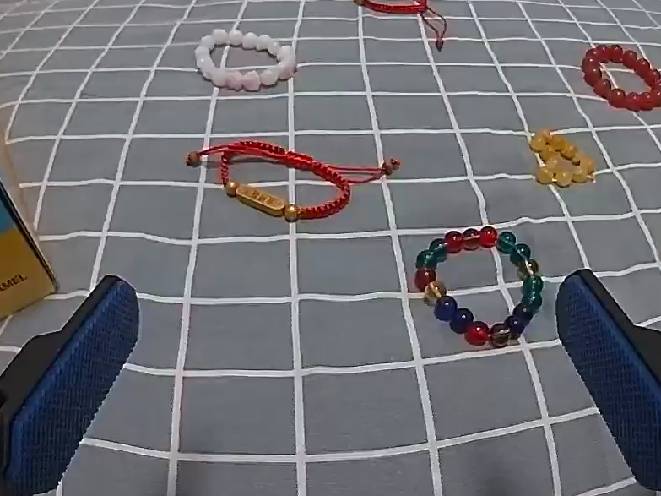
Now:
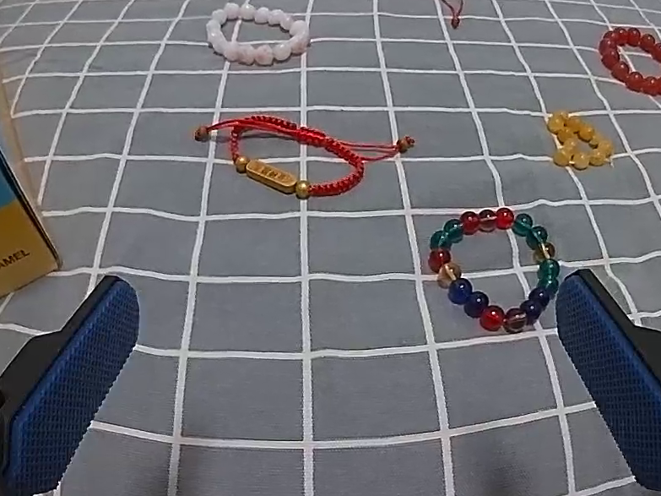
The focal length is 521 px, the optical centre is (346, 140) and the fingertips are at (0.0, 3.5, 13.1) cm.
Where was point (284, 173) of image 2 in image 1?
[272, 197]
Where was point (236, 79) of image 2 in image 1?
[225, 105]
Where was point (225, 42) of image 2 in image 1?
[214, 68]
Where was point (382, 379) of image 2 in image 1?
[372, 394]
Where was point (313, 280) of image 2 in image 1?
[303, 300]
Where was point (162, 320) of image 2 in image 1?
[158, 340]
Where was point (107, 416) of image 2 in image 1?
[105, 434]
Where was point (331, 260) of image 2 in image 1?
[320, 281]
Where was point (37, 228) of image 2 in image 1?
[34, 252]
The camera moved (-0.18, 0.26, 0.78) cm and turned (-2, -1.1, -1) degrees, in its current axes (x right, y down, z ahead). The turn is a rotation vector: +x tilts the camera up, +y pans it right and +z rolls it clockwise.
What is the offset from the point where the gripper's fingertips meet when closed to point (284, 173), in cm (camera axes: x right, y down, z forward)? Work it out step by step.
Match in image 1: (272, 197)
Lens distortion: small
Without the rotation = (272, 197) rotated by (2, 1.1, 1) degrees = (282, 177)
Shift in y = 177 - 173 = 4 px, too small to triangulate
Depth ~ 25.8 cm
Right of the camera = (x - centre x) * depth / focal length = (284 - 346) * 25.8 / 521 = -3.1 cm
Down from the camera = (y - centre y) * depth / focal length = (173 - 140) * 25.8 / 521 = 1.6 cm
Offset = (right, down, depth) - fingertips = (-3.1, 1.6, 25.8) - (0.0, 3.5, 13.1) = (-3.1, -1.9, 12.7) cm
Between the fingers? no
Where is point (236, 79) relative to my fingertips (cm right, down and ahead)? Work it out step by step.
Match in image 1: (225, 105)
Lens distortion: small
Without the rotation = (225, 105) rotated by (2, 1.1, 1) degrees = (236, 85)
Shift in y = 85 - 79 = 6 px, too small to triangulate
Depth ~ 31.6 cm
Right of the camera ~ -6.8 cm
Down from the camera ~ -3.8 cm
Offset = (right, down, depth) - fingertips = (-6.8, -3.8, 31.6) - (0.0, 3.5, 13.1) = (-6.8, -7.3, 18.5) cm
Between the fingers? no
